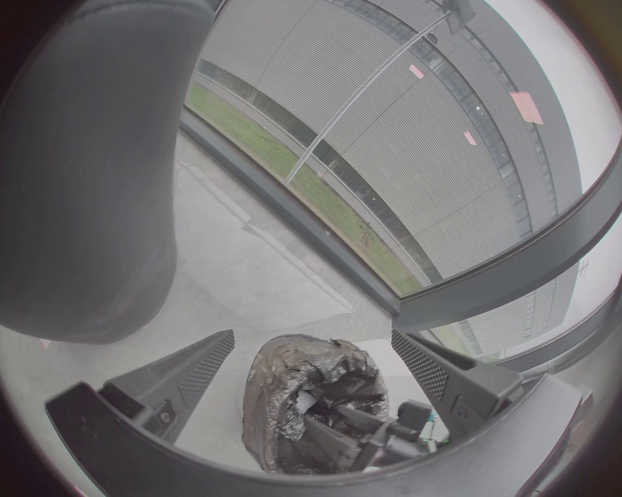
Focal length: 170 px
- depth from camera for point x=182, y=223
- 355 mm.
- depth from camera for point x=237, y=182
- 514 mm.
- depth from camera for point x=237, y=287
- 381 mm.
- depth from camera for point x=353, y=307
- 579 mm.
